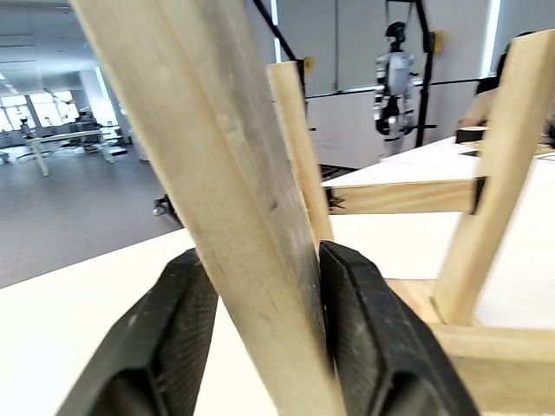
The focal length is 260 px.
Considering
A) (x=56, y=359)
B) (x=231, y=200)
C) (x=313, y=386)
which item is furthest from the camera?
(x=56, y=359)

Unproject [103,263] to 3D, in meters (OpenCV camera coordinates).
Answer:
(-0.277, 0.058, 0.420)

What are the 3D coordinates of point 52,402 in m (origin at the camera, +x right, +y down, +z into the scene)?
(-0.191, 0.150, 0.219)

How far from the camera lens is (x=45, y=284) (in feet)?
1.247

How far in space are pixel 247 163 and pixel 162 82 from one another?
2.2cm

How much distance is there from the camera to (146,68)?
1.95 inches

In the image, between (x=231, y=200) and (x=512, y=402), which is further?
(x=512, y=402)

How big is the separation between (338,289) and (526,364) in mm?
75

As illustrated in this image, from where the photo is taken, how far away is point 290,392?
0.273 ft

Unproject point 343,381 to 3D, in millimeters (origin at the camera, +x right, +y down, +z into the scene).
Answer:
(18, 41, 70)

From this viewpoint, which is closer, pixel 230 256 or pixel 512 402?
pixel 230 256

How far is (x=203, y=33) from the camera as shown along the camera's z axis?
5.0 centimetres

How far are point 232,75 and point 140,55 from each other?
0.017m

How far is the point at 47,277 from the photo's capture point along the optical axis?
397 millimetres

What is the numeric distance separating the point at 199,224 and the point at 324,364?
0.055m

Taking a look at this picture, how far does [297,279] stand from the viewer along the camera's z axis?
0.067 meters

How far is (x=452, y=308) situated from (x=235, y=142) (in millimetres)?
228

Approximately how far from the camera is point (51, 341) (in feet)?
0.926

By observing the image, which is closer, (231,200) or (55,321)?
(231,200)

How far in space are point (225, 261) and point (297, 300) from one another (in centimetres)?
2.1

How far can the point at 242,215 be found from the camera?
0.198ft

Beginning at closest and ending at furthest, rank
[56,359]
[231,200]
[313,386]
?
[231,200] → [313,386] → [56,359]

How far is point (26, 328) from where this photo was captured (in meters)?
0.301
